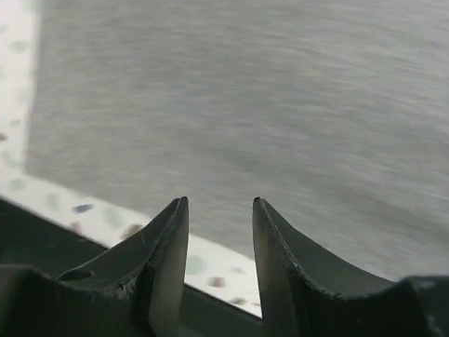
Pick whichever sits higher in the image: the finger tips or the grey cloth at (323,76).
the grey cloth at (323,76)

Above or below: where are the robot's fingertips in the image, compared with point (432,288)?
above

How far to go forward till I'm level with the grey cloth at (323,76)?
8.9 cm

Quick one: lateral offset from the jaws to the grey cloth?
5.9 cm to the right

